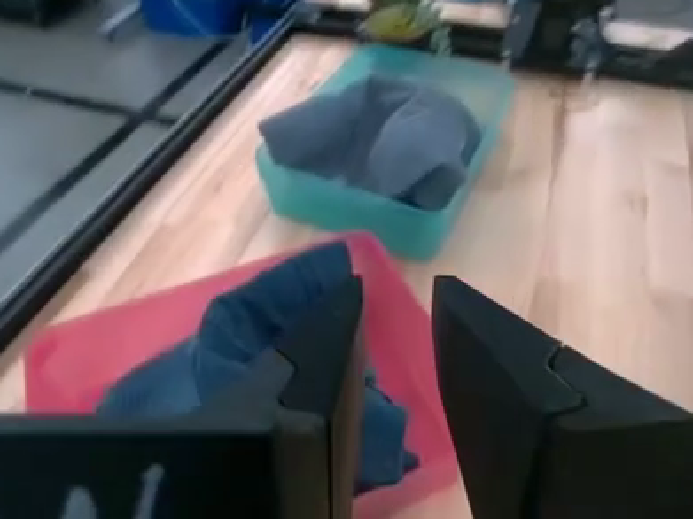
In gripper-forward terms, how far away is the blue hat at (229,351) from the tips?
The blue hat at (229,351) lies ahead of the gripper tips, along the gripper axis, by 189 millimetres.
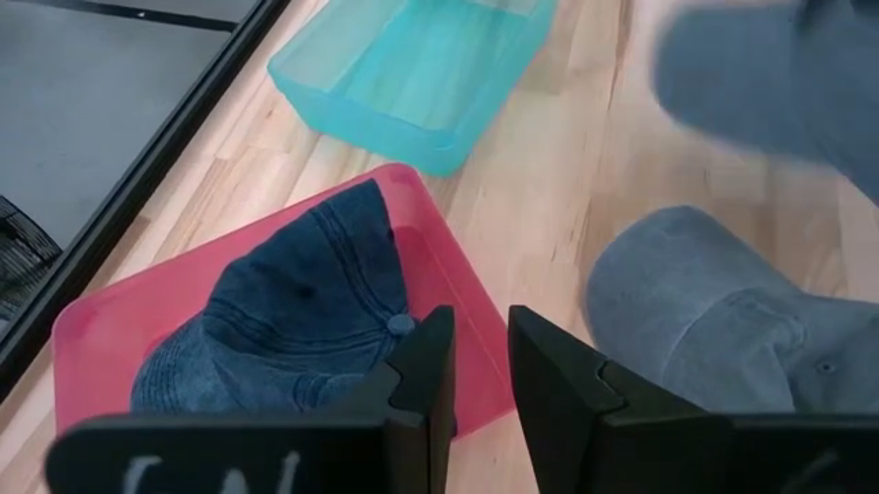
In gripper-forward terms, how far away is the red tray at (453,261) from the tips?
The red tray at (453,261) lies ahead of the gripper tips, along the gripper axis, by 192 millimetres.
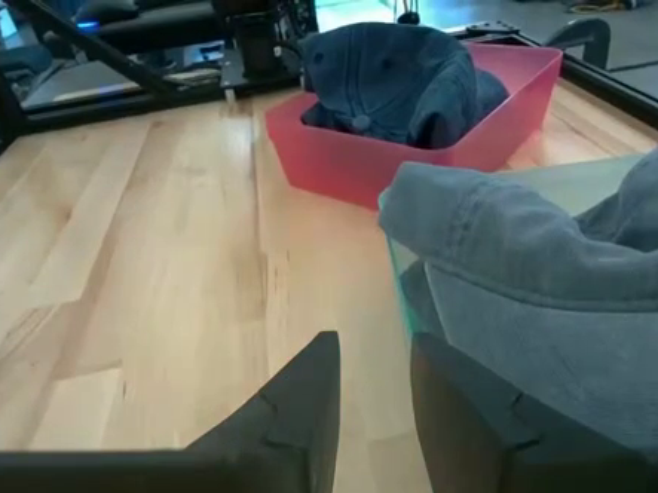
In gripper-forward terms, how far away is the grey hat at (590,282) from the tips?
The grey hat at (590,282) lies ahead of the gripper tips, along the gripper axis, by 71 millimetres.
